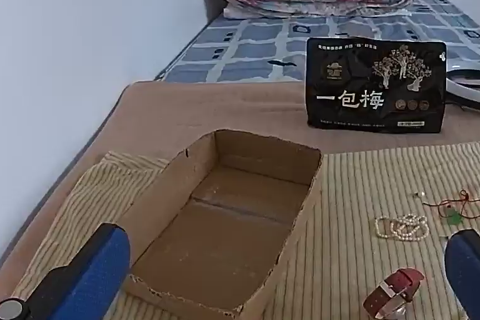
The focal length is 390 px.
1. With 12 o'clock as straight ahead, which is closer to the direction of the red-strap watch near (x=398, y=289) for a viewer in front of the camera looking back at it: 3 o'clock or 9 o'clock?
9 o'clock
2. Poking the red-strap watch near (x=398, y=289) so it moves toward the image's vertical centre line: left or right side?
right
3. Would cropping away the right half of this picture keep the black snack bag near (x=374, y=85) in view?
no
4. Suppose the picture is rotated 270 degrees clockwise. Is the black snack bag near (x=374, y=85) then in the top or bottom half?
top
